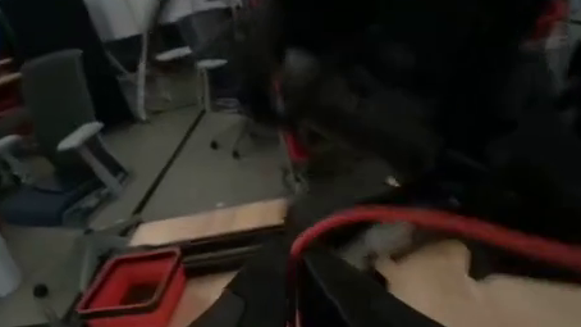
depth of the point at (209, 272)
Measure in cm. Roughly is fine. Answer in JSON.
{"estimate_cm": 57}
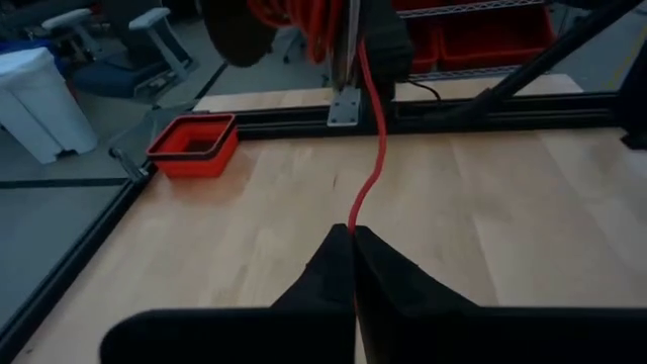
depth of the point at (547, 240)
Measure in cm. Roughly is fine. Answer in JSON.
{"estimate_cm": 35}
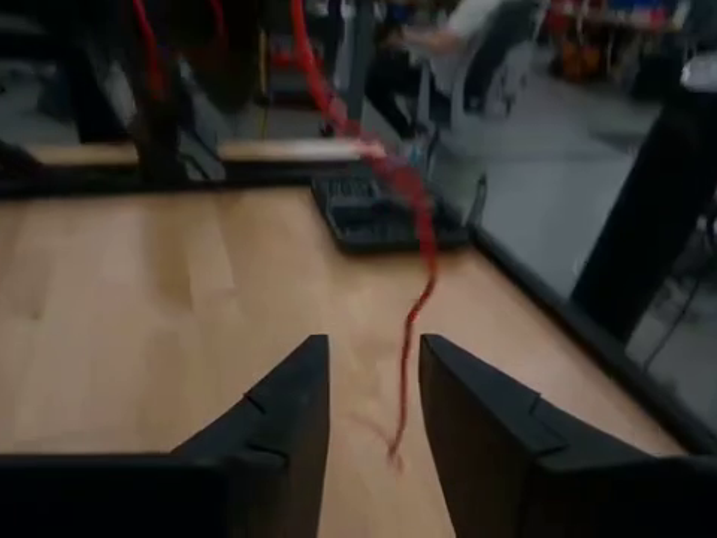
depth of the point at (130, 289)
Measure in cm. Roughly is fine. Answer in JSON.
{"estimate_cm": 46}
